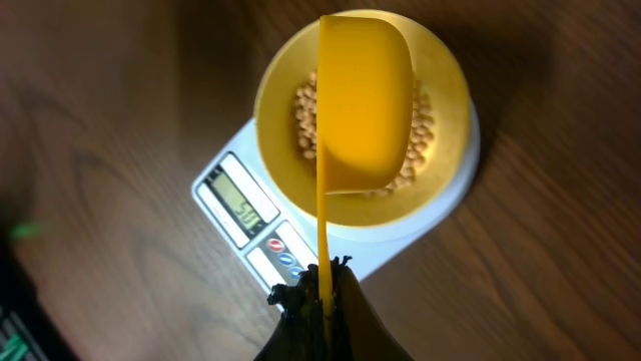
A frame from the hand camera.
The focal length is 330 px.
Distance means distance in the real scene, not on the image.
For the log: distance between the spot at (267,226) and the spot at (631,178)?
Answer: approx. 26 centimeters
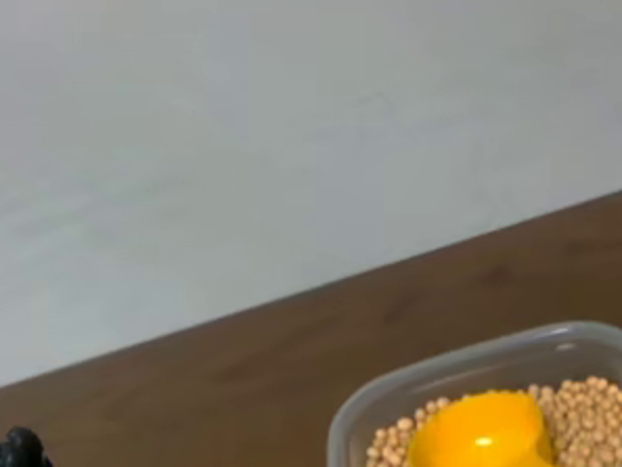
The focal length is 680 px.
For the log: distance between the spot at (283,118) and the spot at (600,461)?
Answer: approx. 40 centimeters
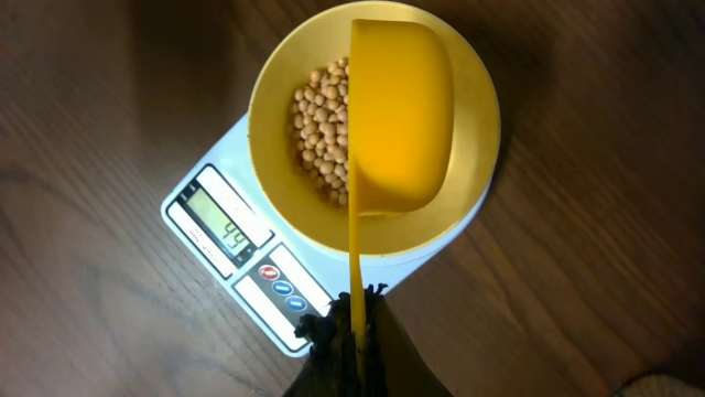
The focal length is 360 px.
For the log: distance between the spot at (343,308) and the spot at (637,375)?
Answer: approx. 29 centimeters
